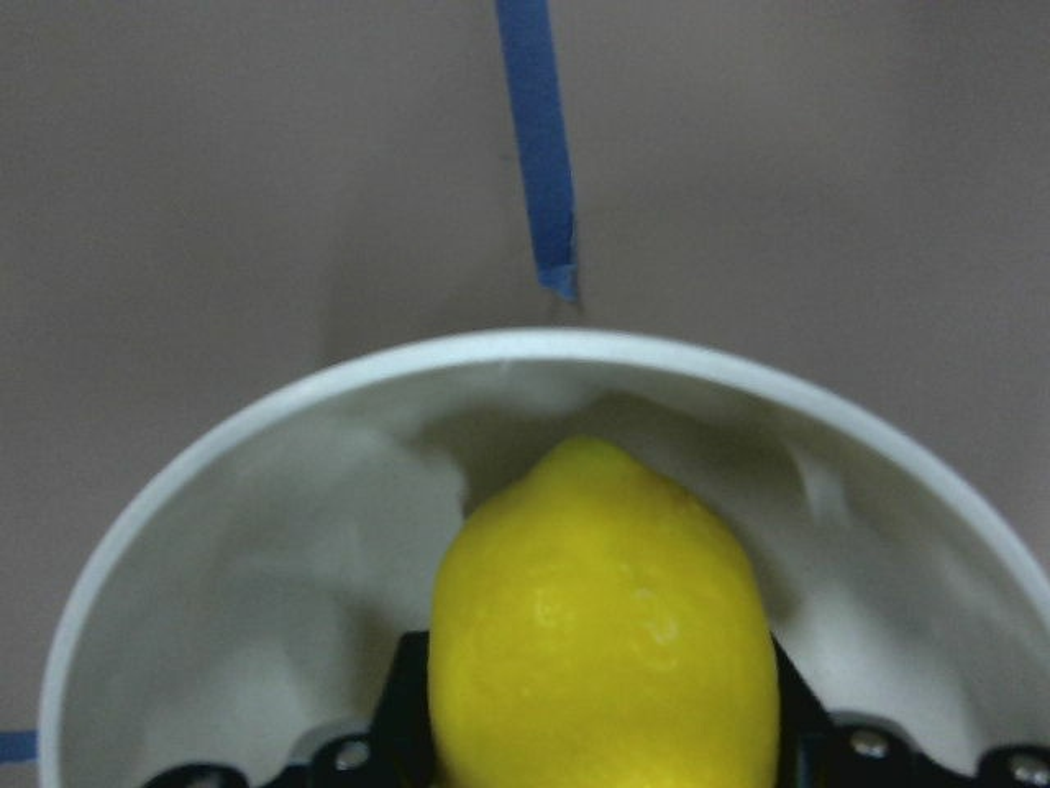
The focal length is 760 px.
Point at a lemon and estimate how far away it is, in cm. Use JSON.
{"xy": [602, 657], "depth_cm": 11.2}
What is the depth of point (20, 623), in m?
0.195
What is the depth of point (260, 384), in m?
0.172
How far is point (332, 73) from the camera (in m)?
0.153
